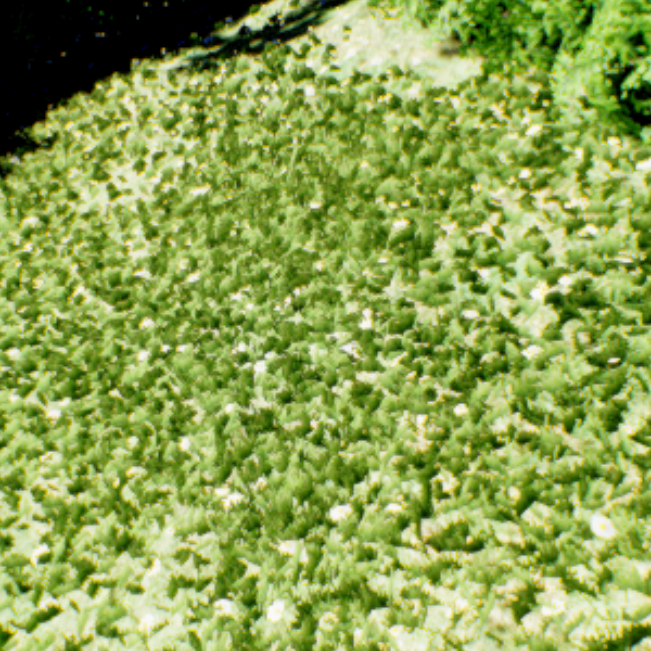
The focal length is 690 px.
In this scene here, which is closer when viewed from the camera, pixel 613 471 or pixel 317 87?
pixel 613 471

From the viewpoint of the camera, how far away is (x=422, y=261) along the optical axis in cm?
362

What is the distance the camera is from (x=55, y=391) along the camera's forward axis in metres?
3.63

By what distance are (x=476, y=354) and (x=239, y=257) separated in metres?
1.71

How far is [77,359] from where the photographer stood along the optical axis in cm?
388

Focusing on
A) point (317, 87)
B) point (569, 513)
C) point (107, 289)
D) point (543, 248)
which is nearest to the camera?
point (569, 513)

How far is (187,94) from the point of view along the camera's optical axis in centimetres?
669

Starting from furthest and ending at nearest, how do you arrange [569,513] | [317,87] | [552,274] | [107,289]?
[317,87] → [107,289] → [552,274] → [569,513]

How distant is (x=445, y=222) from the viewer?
374cm

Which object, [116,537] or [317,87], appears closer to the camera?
[116,537]

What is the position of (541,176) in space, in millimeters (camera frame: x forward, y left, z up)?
(3901, -1150, 797)

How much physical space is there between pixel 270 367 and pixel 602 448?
1519 millimetres

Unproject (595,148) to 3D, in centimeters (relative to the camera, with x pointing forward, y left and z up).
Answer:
(390, -143, 94)

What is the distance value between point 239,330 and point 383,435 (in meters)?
1.21

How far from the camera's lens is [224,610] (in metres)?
2.37

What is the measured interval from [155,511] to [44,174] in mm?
4350

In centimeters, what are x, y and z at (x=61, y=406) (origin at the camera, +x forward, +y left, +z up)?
(353, 139, -43)

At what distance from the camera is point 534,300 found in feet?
10.5

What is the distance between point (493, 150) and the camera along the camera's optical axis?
4.19 metres

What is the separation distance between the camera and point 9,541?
277 centimetres

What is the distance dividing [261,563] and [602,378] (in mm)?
1417

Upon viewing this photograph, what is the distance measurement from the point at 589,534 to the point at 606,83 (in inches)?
95.3

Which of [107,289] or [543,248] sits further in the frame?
[107,289]
